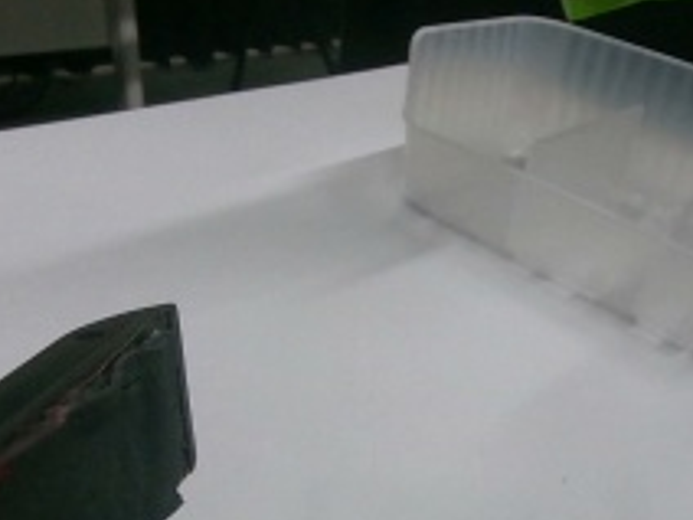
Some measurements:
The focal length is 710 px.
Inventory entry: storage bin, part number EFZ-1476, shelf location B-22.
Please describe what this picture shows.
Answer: A translucent plastic container with a ribbed upper section rests on a white surface, with a dark, worn-looking object at the lower left and a dim background behind.
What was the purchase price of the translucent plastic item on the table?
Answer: The photo cannot show what it cost.
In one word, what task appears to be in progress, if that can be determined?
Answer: Unclear
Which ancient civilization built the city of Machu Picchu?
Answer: The Inca civilization
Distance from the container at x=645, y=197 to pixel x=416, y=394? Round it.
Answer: 0.24 m
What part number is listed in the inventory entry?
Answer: The part number listed is EFZ-1476.
